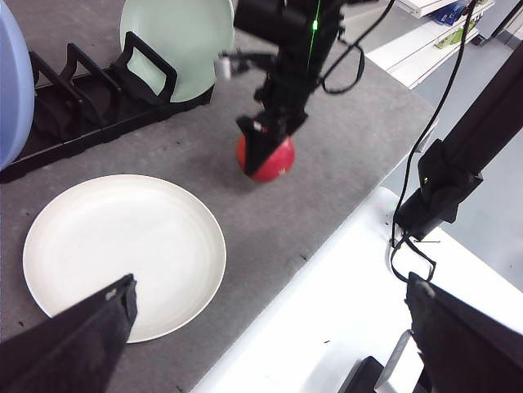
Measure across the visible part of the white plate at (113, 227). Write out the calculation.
Physical span ~ 20.4 cm
Edges: (33, 223), (219, 285)
Span in pixels = sqrt((219 - 33)**2 + (285 - 223)**2) = 196 px
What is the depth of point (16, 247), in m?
0.39
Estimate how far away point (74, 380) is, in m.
0.09
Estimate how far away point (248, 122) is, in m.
0.46
